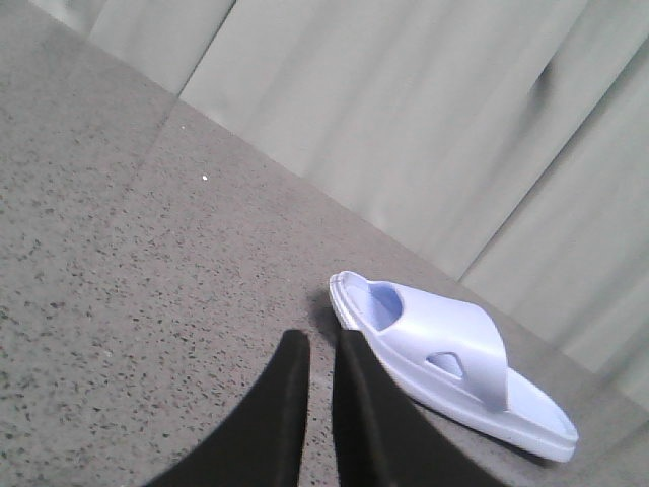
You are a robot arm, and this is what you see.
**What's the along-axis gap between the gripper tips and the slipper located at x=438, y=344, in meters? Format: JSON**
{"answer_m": 0.186}

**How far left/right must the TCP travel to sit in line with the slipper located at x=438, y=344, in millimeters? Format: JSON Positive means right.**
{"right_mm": 78}

